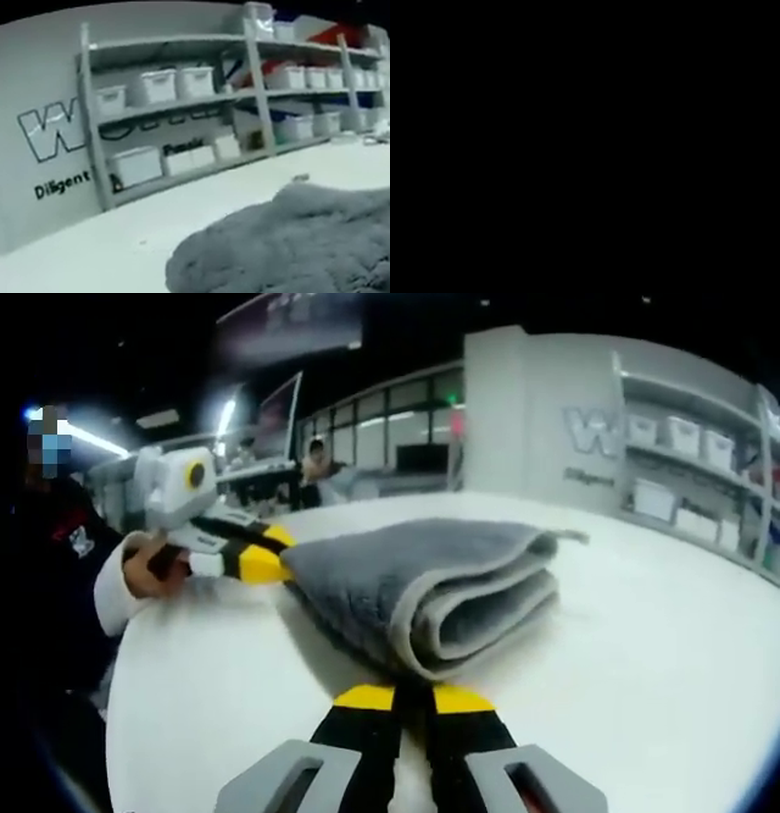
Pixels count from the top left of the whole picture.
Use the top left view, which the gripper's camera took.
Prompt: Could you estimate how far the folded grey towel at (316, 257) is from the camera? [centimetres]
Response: 14.4 cm

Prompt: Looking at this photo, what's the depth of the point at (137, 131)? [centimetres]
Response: 285.2 cm

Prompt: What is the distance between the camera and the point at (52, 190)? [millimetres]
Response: 2404 mm

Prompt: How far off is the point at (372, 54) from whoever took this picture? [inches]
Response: 151.4 in

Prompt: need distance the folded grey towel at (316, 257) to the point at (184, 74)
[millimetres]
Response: 2320 mm

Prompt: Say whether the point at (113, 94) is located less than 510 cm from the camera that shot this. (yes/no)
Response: yes

